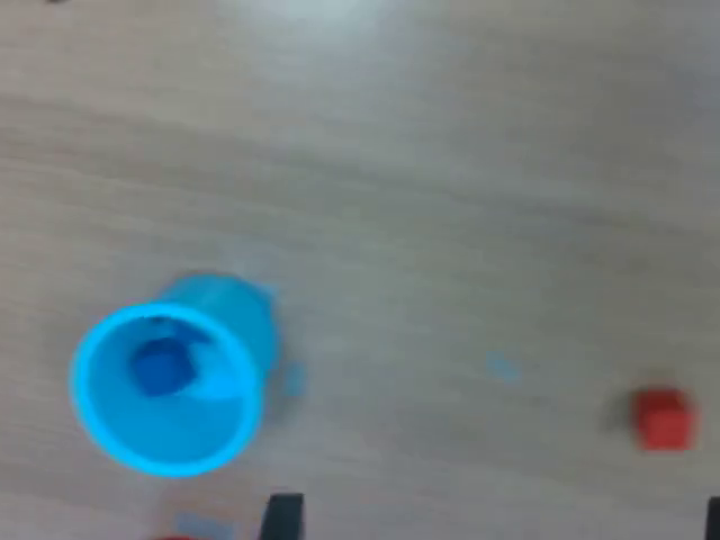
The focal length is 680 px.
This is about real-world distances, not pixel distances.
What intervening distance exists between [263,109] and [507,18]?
0.444 feet

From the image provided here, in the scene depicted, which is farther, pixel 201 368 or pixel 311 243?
pixel 201 368

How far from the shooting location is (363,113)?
14.58 inches

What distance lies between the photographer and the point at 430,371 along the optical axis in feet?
1.371

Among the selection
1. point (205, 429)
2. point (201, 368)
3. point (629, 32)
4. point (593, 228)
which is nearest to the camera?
point (629, 32)

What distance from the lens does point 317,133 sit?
0.377m

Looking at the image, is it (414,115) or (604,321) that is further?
(604,321)

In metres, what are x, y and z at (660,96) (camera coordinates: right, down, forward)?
(0.152, -0.089, 0.351)

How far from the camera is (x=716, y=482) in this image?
0.421 m

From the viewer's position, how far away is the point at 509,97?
1.178ft

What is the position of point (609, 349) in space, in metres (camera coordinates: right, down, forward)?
(0.144, 0.045, 0.400)

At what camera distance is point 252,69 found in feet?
1.213

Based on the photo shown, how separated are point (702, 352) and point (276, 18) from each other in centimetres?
29.9

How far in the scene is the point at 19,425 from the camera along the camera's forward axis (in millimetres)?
466

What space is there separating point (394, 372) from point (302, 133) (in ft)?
0.506

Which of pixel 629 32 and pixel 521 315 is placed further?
pixel 521 315

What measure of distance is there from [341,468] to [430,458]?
0.058m

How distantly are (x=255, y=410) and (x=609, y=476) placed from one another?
0.740 feet

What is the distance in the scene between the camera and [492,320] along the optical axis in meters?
0.402

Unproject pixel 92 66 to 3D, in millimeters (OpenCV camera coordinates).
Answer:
(-145, -112, 379)

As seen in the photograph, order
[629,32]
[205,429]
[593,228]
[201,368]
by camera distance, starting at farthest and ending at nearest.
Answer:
1. [201,368]
2. [205,429]
3. [593,228]
4. [629,32]

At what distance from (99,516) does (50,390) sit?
10.0cm

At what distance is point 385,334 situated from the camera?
41.3cm
